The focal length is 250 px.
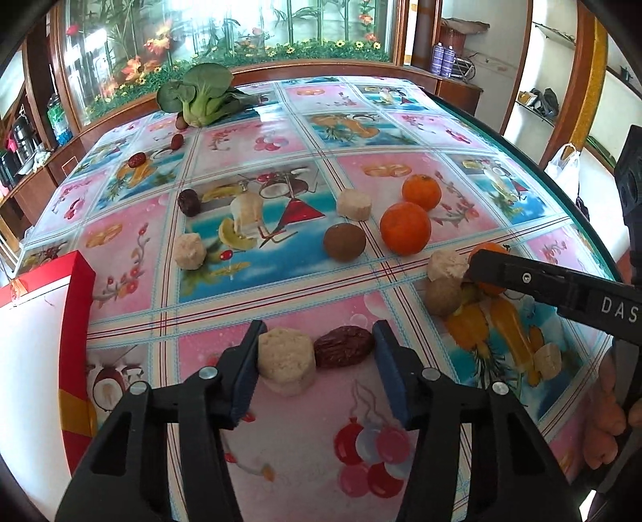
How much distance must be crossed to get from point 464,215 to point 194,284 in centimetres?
21.9

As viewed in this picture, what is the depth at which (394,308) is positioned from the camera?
13.6 cm

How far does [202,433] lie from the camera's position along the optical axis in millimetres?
47

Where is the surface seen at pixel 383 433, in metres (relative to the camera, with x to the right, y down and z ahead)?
(0.031, 0.080, 0.094)

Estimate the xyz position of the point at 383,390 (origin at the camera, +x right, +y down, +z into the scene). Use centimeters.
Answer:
(3.2, 6.2, 10.8)

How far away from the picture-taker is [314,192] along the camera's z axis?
0.20 meters

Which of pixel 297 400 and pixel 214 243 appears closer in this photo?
pixel 297 400

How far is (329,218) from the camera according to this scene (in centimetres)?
17.9

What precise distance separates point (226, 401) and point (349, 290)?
9.6cm

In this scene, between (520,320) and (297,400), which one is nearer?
(297,400)

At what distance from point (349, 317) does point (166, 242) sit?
14.6 cm

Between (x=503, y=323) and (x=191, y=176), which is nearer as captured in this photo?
(x=503, y=323)

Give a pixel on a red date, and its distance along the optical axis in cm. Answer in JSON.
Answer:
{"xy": [344, 352], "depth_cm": 11.0}

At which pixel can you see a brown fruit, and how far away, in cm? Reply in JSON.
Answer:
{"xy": [344, 242], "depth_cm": 14.4}

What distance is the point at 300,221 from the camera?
0.579 feet

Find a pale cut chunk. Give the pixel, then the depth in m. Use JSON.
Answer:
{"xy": [286, 363], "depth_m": 0.091}

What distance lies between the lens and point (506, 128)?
0.85 metres

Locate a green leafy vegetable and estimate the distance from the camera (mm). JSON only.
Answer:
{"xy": [199, 96], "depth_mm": 270}

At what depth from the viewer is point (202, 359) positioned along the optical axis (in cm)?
11.5

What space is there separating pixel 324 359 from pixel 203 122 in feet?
1.20

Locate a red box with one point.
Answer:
(76, 305)

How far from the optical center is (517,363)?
4.27 inches
